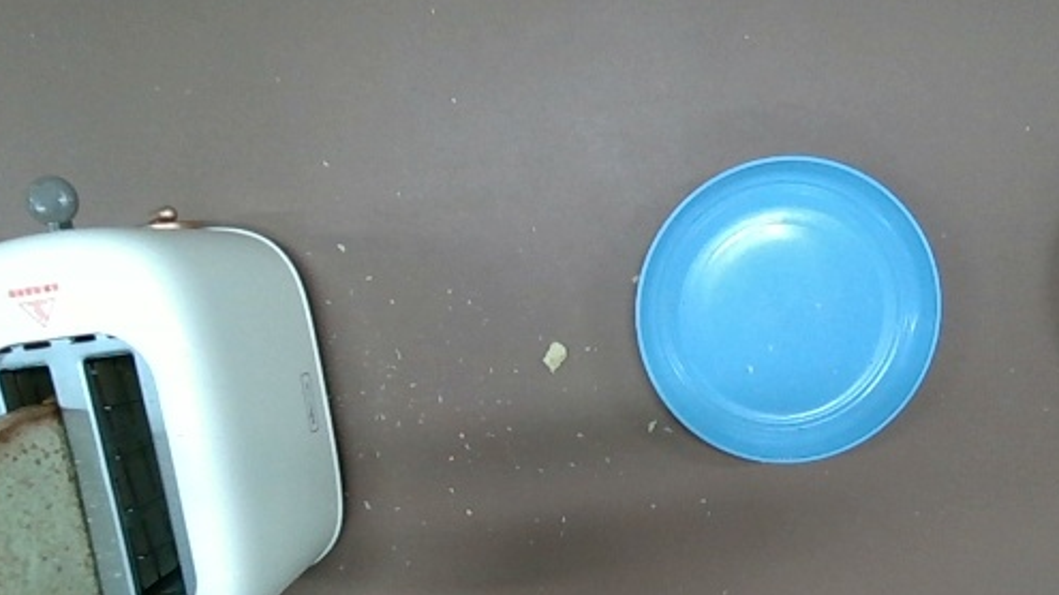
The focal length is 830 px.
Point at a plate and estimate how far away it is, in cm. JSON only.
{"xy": [786, 283], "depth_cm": 54.6}
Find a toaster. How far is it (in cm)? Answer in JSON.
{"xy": [167, 337], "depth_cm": 39.4}
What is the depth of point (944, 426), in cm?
57.2
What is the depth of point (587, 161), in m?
0.54
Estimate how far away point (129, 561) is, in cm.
41.1
